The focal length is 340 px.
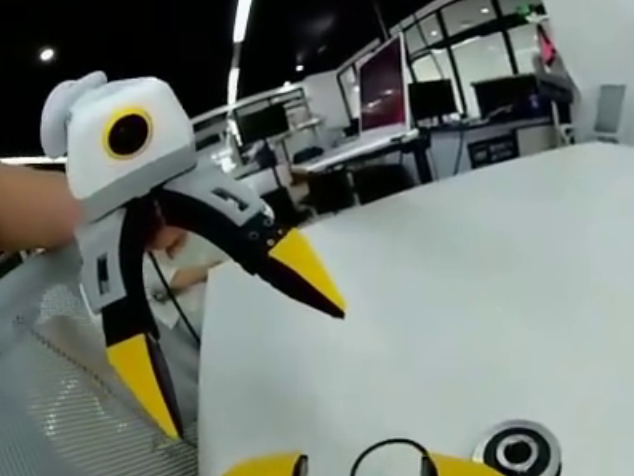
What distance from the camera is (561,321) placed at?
195mm

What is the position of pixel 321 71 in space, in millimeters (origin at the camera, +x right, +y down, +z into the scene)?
(-14, -2572, 4781)

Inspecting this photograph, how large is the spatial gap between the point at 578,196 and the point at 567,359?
375 mm

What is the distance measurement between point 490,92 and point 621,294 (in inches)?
126.38

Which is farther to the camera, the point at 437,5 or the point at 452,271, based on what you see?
the point at 437,5

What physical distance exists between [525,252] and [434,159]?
1.833 meters

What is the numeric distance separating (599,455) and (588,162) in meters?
0.736

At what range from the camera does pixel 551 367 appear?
6.35 inches

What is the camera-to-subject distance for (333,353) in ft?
0.840

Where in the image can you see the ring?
(393, 473)

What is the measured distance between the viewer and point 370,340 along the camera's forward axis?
0.256m

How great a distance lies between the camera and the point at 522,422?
12.0 cm

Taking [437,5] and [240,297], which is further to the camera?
[437,5]

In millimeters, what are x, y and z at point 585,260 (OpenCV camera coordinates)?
(258, 12, 254)

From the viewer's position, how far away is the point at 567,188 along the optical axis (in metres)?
0.454

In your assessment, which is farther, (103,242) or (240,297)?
(240,297)

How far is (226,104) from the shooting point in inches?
186.79

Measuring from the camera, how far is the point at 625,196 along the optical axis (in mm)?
361
